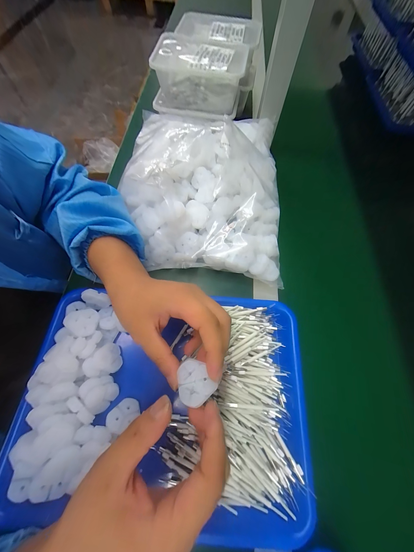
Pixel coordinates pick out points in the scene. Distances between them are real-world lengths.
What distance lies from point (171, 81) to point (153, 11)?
2.088m

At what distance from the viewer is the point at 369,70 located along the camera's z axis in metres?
0.635

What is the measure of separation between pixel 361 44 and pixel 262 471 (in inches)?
47.42

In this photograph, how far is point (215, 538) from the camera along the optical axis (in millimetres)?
172

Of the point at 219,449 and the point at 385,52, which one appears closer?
the point at 219,449

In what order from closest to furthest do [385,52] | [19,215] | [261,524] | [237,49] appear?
1. [261,524]
2. [19,215]
3. [237,49]
4. [385,52]

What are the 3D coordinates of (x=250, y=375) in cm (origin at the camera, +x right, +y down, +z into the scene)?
(5.8, 12.9, 23.7)

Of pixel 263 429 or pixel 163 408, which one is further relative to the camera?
pixel 263 429

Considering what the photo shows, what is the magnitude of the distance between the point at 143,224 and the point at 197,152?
161 mm

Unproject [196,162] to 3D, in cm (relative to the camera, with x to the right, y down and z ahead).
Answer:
(-1.6, -19.9, 35.2)

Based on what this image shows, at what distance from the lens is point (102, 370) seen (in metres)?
0.233

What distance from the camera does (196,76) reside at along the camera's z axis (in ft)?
1.150

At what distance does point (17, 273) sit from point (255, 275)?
29.2 centimetres

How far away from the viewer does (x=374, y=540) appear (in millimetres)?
412

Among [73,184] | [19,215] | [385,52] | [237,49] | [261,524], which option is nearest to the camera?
[261,524]

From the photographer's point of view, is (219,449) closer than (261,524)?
Yes

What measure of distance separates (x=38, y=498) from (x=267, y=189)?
0.492 metres

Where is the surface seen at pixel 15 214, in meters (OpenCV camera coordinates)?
(-0.216, -0.069, 0.226)

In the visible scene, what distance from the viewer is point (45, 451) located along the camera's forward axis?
196mm

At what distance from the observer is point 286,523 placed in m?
0.180

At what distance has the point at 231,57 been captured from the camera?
1.197ft

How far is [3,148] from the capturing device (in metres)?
0.210

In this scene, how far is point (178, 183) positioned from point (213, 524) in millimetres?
451
